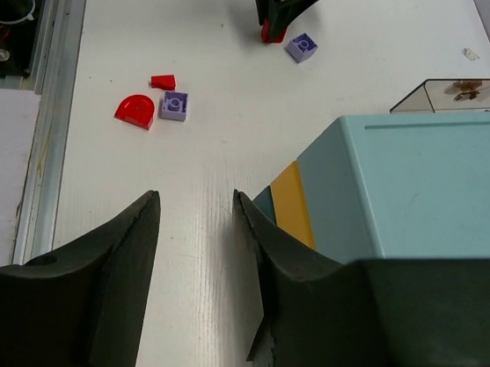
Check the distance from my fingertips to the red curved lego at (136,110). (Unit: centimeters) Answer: approx 32.3 cm
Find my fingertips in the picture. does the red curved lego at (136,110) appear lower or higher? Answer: higher
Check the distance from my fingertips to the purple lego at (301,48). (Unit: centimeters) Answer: approx 44.0 cm
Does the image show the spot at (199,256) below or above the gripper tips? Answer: below
